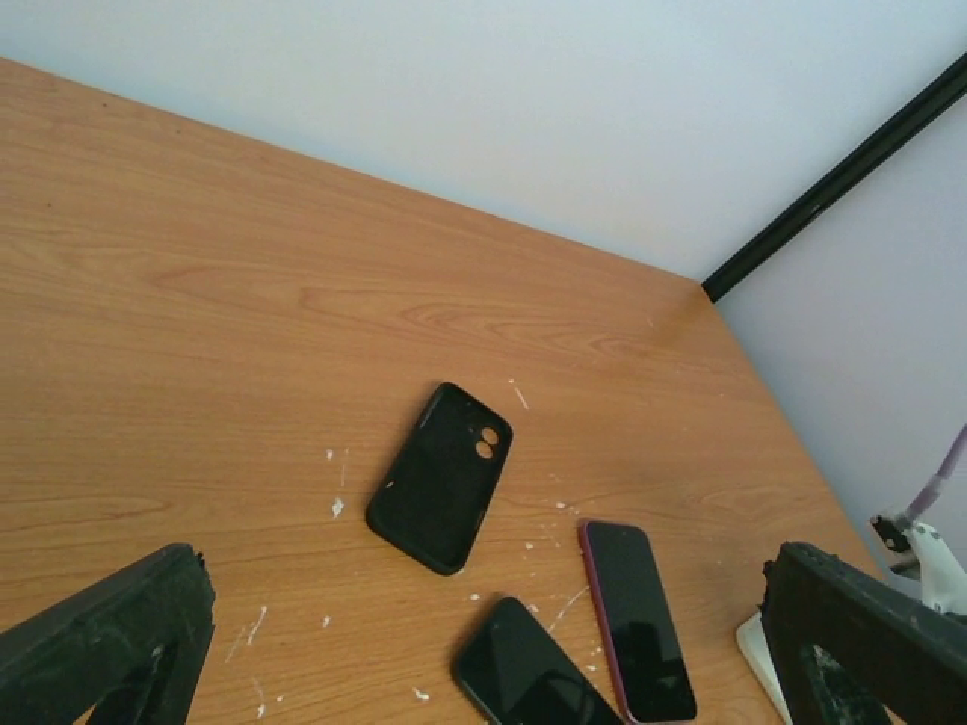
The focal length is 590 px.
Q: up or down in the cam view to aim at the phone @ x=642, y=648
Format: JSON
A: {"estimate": "down"}
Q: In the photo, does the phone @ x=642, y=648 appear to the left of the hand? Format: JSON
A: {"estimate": false}
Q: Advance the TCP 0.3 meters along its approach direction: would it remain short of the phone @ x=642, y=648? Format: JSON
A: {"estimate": false}
